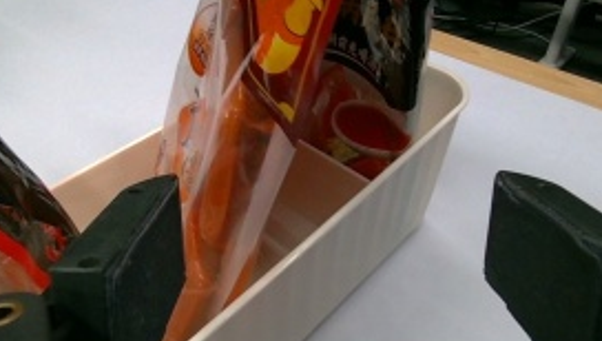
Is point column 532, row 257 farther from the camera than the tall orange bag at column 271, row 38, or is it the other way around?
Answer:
The tall orange bag at column 271, row 38
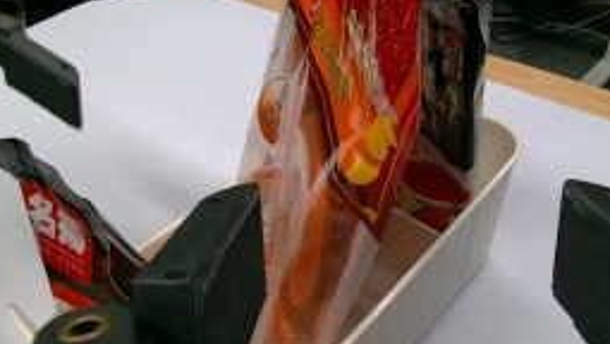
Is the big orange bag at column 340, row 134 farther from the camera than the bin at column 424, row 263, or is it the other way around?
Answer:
The bin
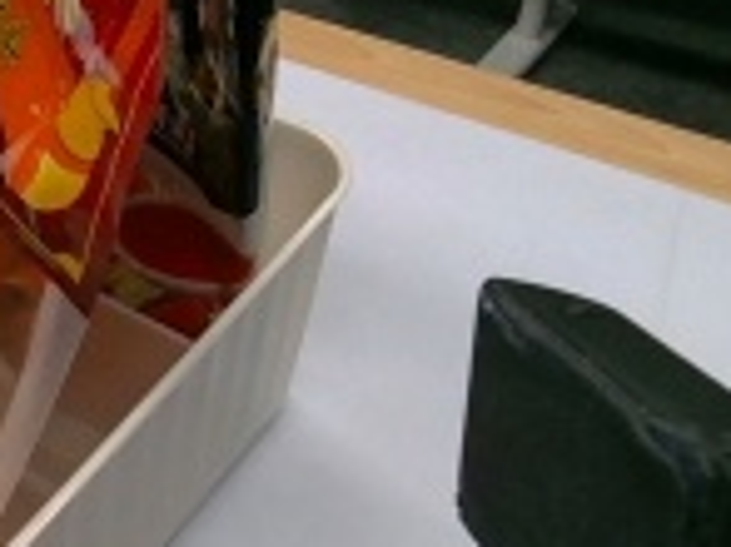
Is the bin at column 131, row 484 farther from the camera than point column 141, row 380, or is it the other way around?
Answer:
Point column 141, row 380
